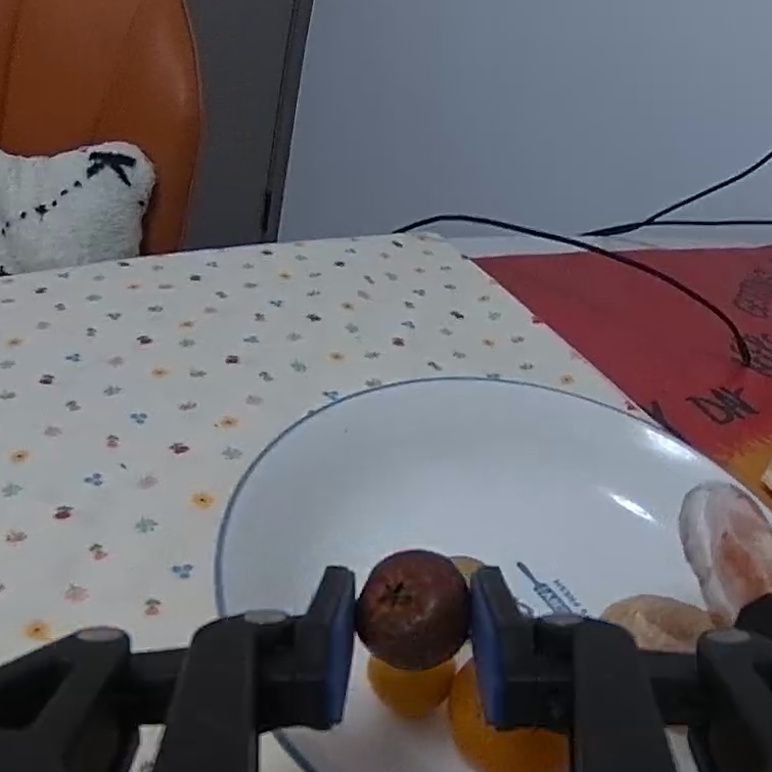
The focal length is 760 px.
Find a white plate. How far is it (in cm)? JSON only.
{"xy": [564, 490], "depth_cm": 30.3}
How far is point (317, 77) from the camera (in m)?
1.601
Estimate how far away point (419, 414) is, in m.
0.296
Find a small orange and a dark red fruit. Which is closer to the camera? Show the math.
Small orange: pixel (411, 693), depth ≈ 20.1 cm
Dark red fruit: pixel (416, 600), depth ≈ 14.2 cm
Compare the depths: 14.2 < 20.1
Closer: dark red fruit
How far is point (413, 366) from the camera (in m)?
0.389
